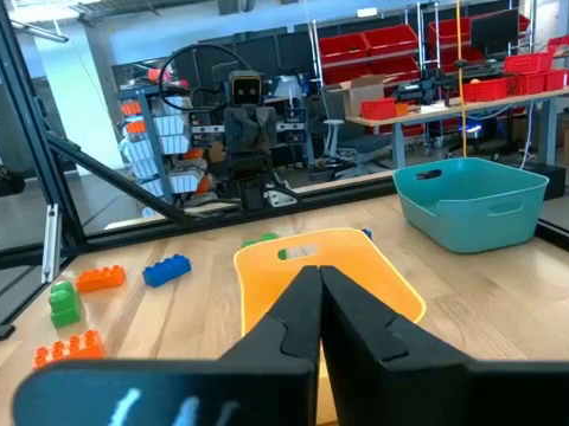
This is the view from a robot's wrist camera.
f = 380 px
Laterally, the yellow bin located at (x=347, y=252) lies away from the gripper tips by 6.1 centimetres to the right.
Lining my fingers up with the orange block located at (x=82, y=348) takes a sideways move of 21.4 centimetres to the left.
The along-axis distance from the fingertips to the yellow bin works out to 27.5 centimetres.
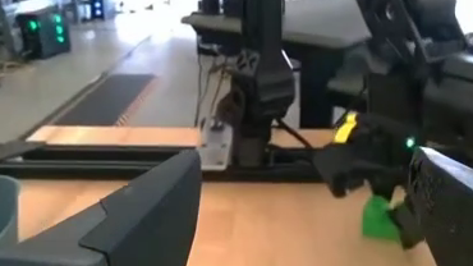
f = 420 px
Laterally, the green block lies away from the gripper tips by 12.0 centimetres to the right.
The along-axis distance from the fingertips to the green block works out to 29.9 centimetres.
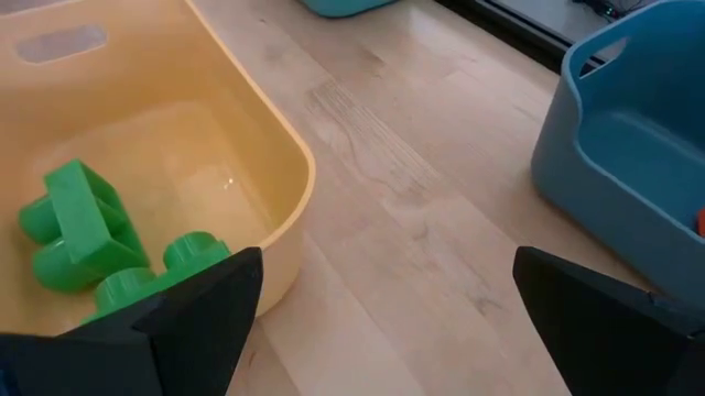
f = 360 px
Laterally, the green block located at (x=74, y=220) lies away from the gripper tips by 13.9 centimetres to the left.
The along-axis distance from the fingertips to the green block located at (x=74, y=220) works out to 5.2 centimetres.
